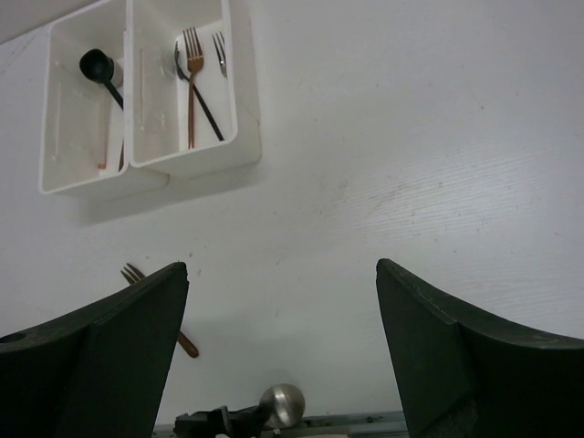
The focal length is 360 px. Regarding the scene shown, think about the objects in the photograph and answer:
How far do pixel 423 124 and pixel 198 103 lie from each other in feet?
1.020

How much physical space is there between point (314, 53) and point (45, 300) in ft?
1.736

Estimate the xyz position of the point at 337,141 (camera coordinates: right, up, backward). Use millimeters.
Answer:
(53, 98, -444)

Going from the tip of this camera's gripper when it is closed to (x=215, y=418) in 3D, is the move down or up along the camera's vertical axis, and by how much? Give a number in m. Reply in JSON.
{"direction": "down", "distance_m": 0.144}

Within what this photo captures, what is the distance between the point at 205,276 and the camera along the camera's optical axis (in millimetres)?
463

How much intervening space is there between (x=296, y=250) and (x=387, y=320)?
0.304 m

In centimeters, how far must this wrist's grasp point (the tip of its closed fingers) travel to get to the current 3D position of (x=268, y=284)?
29.4

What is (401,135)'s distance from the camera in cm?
42.2

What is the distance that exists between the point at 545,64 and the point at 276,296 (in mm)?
396

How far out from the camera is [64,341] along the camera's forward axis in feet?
0.235

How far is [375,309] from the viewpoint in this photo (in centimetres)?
39.3

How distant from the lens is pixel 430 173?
404 mm

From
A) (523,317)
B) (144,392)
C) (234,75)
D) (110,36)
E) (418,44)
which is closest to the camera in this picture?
(144,392)

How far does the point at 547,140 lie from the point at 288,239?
300 millimetres

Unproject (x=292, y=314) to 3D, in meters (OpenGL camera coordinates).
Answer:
(-0.002, -0.108, -0.421)

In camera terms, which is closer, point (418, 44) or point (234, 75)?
point (234, 75)

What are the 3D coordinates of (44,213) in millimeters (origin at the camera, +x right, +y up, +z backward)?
(-397, 12, -567)

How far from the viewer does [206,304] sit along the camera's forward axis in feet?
1.494

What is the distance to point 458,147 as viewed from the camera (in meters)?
0.400

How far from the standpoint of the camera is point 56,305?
526 millimetres

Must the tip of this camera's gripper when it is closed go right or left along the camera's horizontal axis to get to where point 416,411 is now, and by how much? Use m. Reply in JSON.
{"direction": "right", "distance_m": 0.040}

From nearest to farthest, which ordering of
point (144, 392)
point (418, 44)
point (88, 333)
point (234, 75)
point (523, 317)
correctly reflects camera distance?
point (88, 333) < point (144, 392) < point (523, 317) < point (234, 75) < point (418, 44)

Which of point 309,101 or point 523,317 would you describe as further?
point 309,101

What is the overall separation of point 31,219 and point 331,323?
20.00 inches

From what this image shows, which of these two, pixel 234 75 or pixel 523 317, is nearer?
pixel 523 317

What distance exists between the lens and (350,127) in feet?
1.453

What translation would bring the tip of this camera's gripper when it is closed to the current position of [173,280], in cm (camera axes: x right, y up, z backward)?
(-3.9, -0.2, 1.8)
